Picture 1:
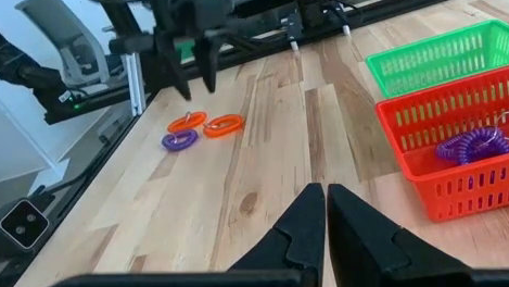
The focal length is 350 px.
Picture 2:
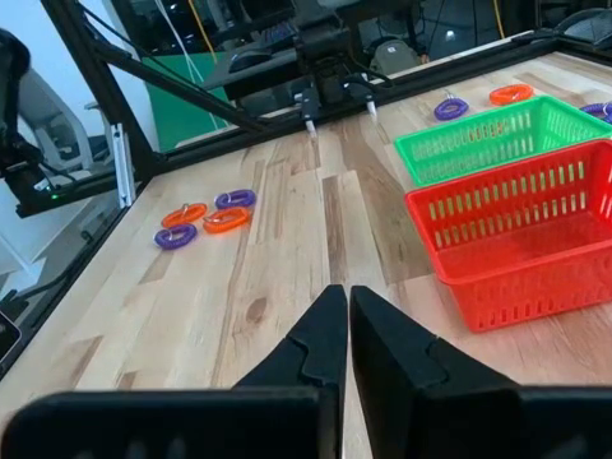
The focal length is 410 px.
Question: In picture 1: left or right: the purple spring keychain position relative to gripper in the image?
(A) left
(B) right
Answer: B

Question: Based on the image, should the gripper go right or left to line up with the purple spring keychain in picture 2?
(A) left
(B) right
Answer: A

